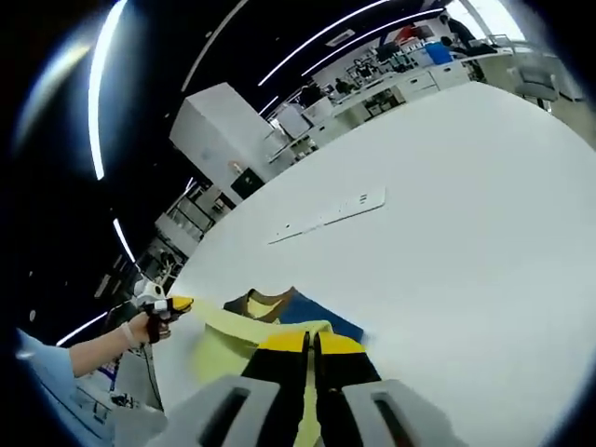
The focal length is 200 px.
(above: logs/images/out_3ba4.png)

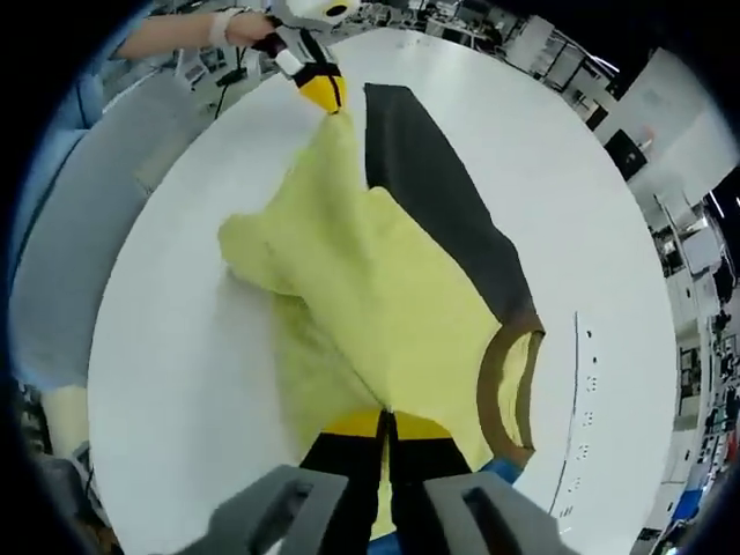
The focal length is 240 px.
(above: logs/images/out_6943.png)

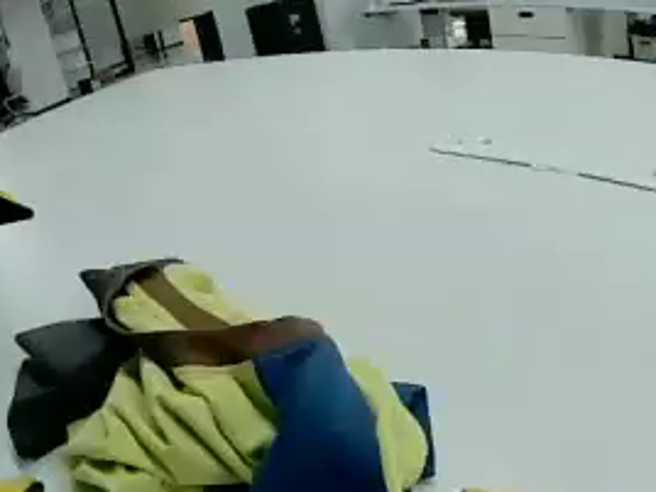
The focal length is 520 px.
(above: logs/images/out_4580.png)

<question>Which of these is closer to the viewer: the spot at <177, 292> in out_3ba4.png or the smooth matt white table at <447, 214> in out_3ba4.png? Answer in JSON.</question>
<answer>{"answer": "smooth matt white table at <447, 214> in out_3ba4.png"}</answer>
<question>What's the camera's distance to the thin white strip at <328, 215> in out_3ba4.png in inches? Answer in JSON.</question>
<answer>{"answer_in": 14.7}</answer>
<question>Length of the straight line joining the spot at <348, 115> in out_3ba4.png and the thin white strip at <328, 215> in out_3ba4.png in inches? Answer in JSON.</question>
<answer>{"answer_in": 97.2}</answer>
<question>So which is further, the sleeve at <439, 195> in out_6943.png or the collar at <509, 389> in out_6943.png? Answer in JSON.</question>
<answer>{"answer": "sleeve"}</answer>
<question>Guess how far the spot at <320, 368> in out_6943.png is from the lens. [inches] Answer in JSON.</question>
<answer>{"answer_in": 6.2}</answer>
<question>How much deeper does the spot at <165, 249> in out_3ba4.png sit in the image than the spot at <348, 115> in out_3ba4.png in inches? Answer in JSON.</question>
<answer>{"answer_in": 97.3}</answer>
